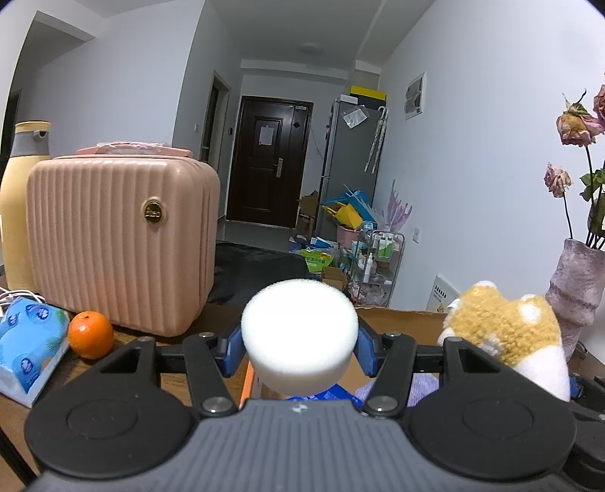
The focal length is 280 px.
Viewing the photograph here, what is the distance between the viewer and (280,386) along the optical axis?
117mm

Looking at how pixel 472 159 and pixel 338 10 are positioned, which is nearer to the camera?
pixel 472 159

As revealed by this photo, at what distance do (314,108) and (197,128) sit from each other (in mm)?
2168

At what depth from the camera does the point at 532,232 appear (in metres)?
0.710

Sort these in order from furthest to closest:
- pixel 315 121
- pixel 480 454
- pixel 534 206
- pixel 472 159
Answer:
1. pixel 315 121
2. pixel 472 159
3. pixel 534 206
4. pixel 480 454

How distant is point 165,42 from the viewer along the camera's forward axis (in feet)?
6.218

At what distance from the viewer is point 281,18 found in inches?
90.83

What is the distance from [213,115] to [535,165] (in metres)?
3.744

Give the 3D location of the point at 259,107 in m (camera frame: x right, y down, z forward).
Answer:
(-0.675, -2.357, 4.132)

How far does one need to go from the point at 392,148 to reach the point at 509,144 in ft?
5.287

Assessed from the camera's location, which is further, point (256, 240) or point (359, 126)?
point (256, 240)

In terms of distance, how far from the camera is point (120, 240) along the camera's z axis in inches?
11.31

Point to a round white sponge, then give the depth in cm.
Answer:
[300,333], 11.7 cm

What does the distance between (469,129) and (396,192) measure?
1.045 meters

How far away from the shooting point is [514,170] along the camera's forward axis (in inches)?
31.83

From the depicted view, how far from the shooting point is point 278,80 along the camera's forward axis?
3957 mm

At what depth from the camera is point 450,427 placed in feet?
0.152

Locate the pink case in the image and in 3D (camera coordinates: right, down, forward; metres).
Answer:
[121,242], at (-0.214, -0.012, 0.288)

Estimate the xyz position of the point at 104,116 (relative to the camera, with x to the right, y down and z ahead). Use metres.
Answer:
(-1.951, -1.346, 2.055)

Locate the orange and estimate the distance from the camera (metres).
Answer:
(91,335), 0.251 metres
